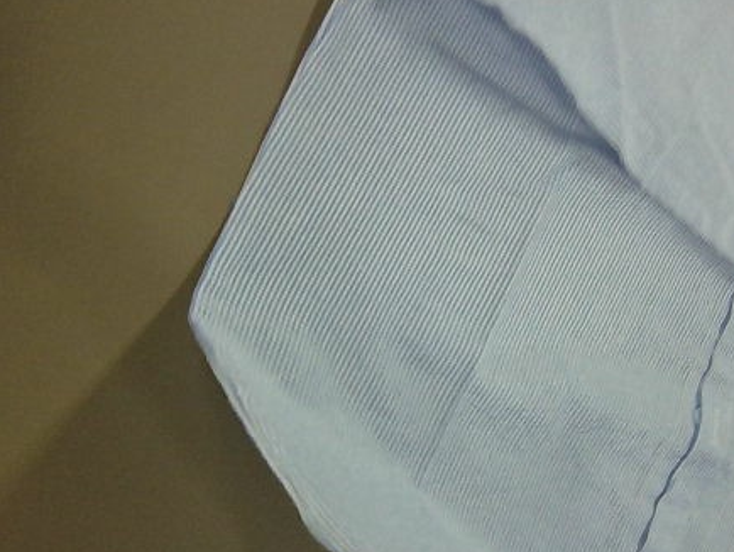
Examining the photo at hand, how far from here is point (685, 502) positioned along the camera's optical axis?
1.344 feet

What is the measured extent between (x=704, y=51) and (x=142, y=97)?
0.919 ft

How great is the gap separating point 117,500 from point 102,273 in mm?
87

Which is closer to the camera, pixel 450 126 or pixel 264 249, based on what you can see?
pixel 264 249

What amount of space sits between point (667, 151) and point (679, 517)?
19.3 centimetres

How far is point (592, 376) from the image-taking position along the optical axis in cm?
38.5

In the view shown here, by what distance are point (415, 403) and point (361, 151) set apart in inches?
4.45

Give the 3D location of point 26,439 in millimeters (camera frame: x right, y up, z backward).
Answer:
(-125, -60, -291)

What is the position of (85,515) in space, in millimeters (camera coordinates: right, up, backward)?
(-107, -91, -299)

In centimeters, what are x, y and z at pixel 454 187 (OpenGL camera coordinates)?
(3.9, 4.0, -35.7)

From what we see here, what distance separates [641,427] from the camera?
39.7 cm

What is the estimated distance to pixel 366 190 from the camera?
34.0 centimetres

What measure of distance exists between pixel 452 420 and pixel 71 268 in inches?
6.82

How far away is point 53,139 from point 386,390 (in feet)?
0.541

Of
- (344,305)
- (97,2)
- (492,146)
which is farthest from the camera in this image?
(492,146)

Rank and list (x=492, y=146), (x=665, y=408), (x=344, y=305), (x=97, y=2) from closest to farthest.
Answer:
(x=97, y=2), (x=344, y=305), (x=492, y=146), (x=665, y=408)

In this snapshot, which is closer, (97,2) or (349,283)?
(97,2)

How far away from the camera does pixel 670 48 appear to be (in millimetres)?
392

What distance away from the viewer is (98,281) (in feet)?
0.985

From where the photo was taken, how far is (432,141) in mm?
352

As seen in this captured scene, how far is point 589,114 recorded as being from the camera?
0.380 meters

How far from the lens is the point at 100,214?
0.301m
